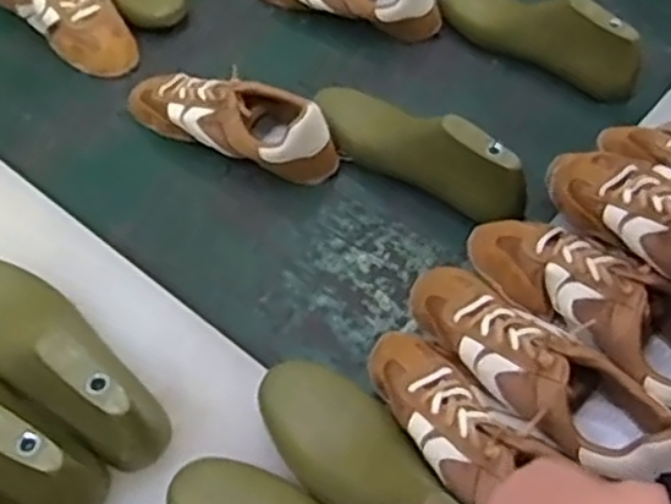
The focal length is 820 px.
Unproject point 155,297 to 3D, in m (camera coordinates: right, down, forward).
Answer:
(-0.160, 0.041, 0.732)

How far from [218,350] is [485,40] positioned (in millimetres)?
508

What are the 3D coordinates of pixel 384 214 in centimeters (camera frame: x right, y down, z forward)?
(5.1, -3.9, 85.2)

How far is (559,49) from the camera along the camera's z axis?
2.990 ft

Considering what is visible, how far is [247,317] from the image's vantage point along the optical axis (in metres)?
0.776

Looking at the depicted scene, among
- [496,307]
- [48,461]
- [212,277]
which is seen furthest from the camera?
[212,277]

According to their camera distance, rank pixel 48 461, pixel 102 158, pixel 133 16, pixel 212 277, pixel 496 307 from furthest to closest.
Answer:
pixel 133 16
pixel 102 158
pixel 212 277
pixel 496 307
pixel 48 461

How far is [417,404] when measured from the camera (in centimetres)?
61.0

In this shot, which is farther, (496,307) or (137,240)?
(137,240)

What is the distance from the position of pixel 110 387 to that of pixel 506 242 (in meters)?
0.349

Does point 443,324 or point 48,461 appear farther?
point 443,324

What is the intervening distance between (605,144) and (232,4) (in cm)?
53.5

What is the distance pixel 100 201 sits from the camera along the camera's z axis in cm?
85.6

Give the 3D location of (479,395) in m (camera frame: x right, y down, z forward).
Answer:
(0.111, 0.111, 0.628)

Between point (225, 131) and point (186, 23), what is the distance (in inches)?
10.86

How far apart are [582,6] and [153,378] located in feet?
1.961

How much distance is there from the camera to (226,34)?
104.4cm

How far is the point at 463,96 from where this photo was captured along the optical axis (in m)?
0.992

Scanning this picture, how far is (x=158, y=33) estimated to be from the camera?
1.039m

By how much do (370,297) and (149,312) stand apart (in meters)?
0.208

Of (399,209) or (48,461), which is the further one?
(399,209)

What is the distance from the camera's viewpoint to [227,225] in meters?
0.833

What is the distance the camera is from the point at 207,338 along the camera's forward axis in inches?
27.99
